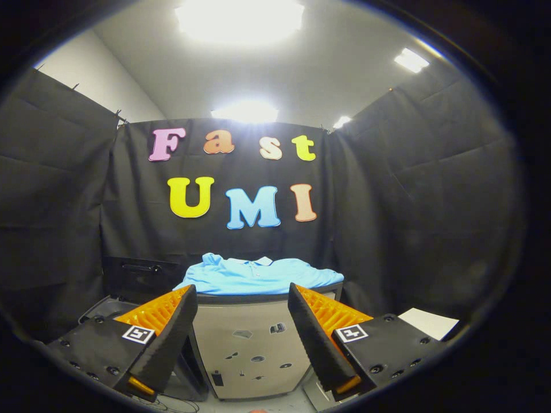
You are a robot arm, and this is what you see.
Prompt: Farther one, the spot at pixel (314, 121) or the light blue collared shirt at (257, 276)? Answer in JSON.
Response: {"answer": "spot at pixel (314, 121)"}

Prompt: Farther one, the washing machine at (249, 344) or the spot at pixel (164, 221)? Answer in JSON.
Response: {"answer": "spot at pixel (164, 221)"}

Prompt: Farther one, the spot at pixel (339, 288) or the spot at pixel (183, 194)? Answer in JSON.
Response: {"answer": "spot at pixel (183, 194)"}

